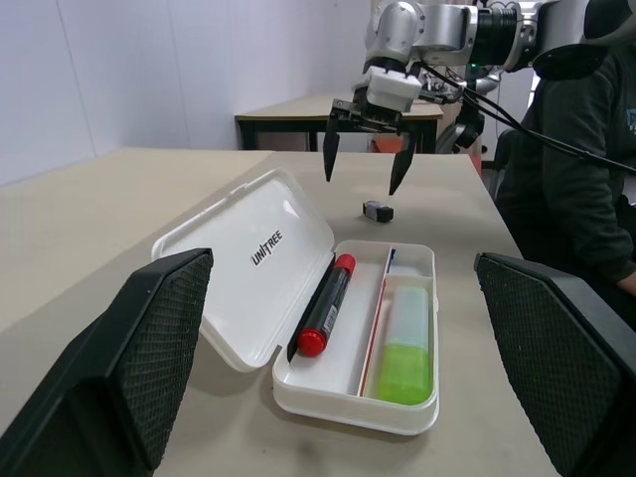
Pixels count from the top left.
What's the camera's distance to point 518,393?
0.081 m
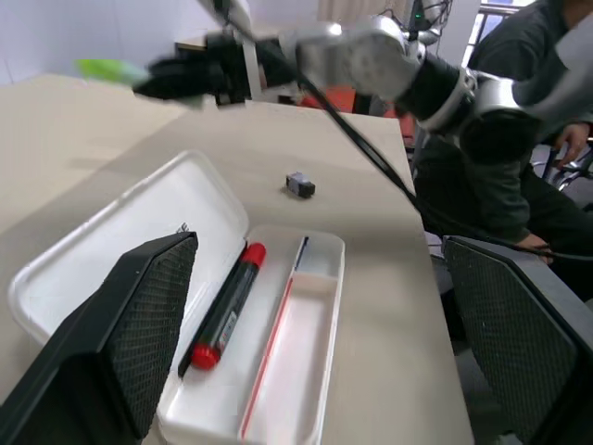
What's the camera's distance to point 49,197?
0.393 m
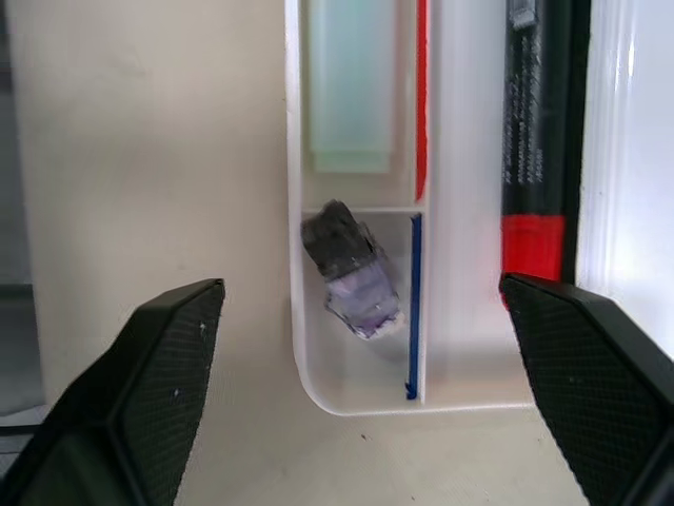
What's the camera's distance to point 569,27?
0.119 m
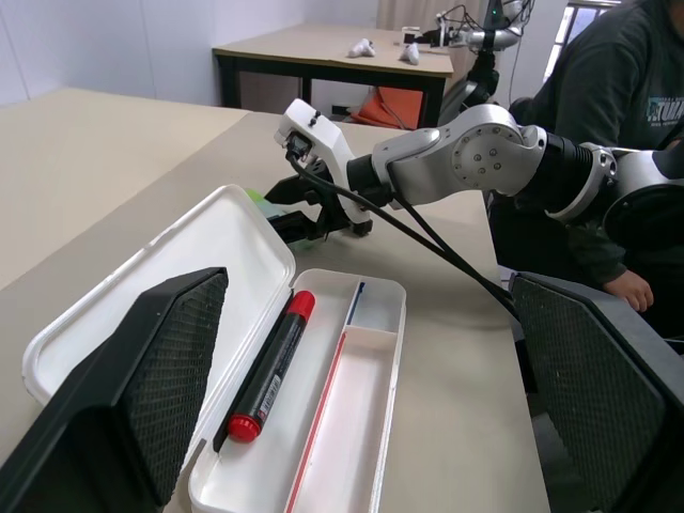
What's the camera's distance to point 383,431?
0.238 m
